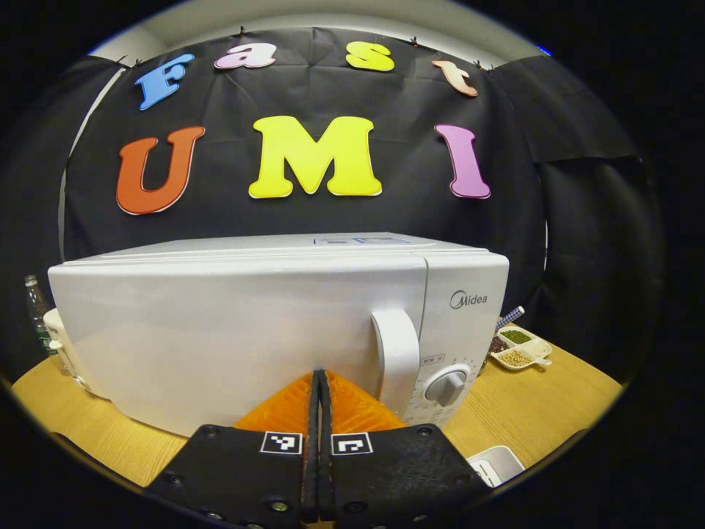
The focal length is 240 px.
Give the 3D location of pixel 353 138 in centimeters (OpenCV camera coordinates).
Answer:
(1.4, -40.8, 58.4)

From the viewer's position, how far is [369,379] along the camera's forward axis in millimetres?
134

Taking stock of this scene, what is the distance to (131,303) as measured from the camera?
3.71 inches

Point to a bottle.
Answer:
(36, 309)

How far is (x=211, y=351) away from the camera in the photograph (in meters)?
0.11

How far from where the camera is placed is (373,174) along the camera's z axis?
1.963 feet

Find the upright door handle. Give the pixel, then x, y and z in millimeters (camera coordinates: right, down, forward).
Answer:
[396, 360], at (24, 54, 108)

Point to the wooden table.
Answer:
[518,411]

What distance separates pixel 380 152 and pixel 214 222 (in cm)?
50.4

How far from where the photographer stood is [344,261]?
0.394 feet

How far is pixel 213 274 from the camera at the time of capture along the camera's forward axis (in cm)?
10.4

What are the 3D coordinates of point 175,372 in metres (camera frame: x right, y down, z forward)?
(-0.115, 0.083, 0.108)

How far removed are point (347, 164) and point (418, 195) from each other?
218 mm

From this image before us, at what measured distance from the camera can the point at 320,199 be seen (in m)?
0.59

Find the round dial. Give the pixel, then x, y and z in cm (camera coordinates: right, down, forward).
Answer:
(447, 383), at (7.3, 9.8, 14.2)

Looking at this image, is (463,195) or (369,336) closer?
(369,336)

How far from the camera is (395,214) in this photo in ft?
1.99

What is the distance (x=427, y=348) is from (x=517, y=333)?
44.9 centimetres

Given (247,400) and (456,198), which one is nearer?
(247,400)

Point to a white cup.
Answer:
[58,331]

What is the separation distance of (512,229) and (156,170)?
1134mm

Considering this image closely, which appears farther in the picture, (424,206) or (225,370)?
(424,206)
